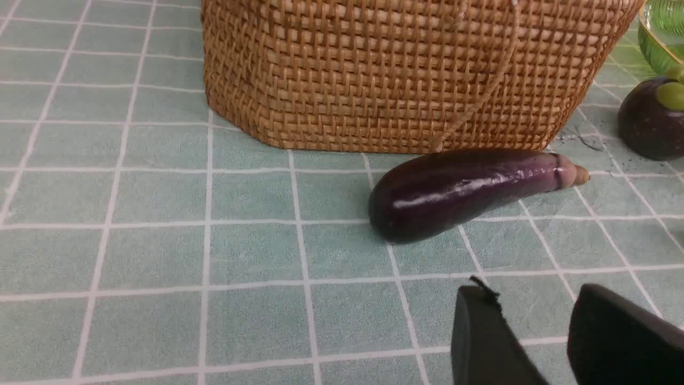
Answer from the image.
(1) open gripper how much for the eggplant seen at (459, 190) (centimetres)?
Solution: ~3.9 cm
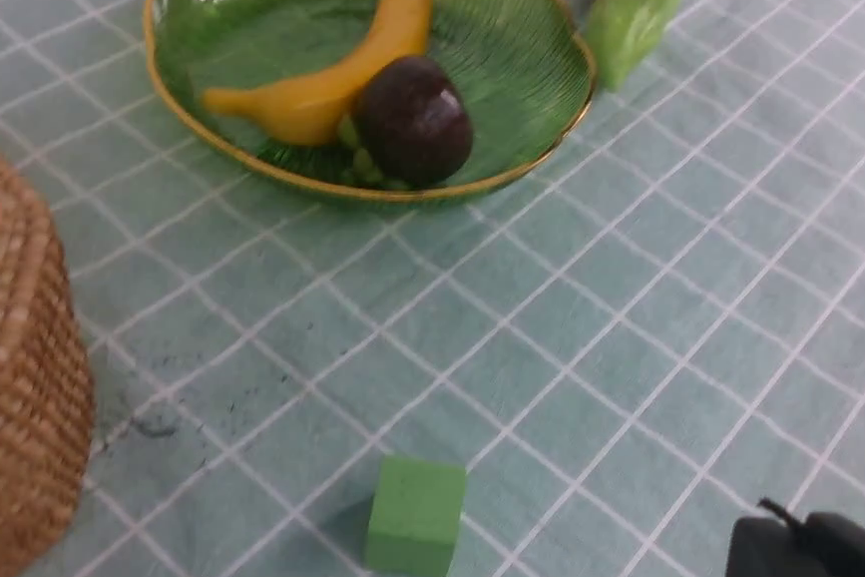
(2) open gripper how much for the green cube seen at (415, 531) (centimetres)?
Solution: ~3.6 cm
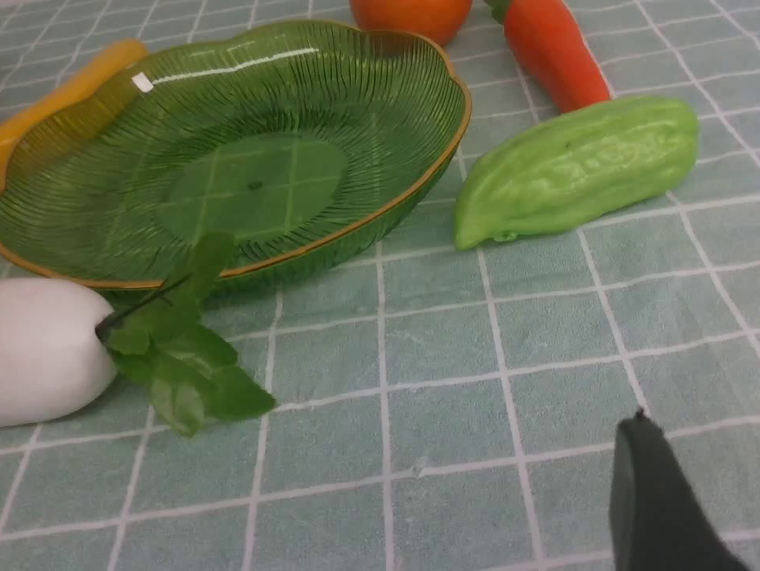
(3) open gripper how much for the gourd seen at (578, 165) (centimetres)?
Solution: ~4.9 cm
